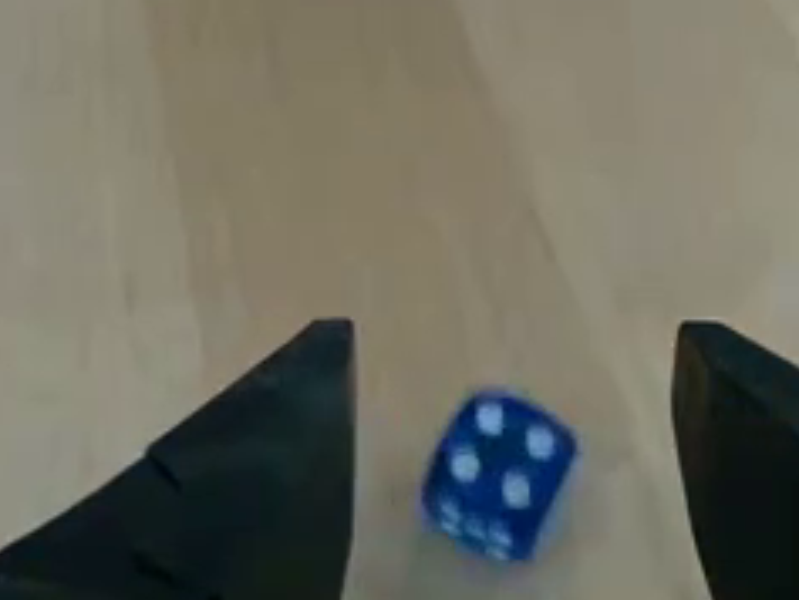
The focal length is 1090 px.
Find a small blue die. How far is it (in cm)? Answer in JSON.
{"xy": [504, 460], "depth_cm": 12.3}
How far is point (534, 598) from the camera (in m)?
0.12
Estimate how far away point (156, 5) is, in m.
0.18
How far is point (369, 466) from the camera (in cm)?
13.4
